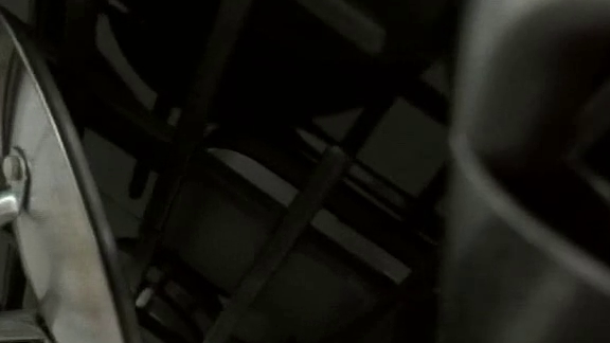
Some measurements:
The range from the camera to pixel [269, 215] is 33.3cm.
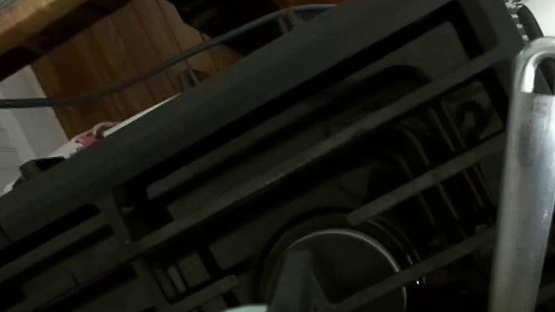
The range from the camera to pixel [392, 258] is 41.9cm.
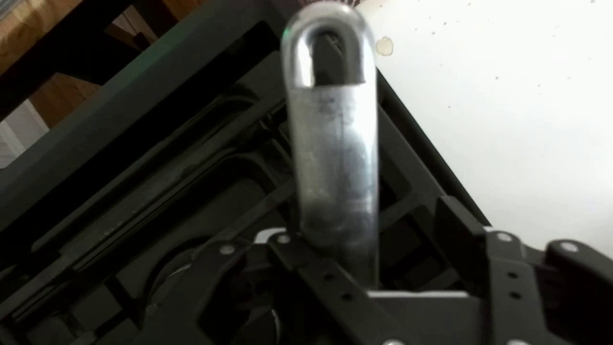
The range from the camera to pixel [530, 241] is 25.1cm.
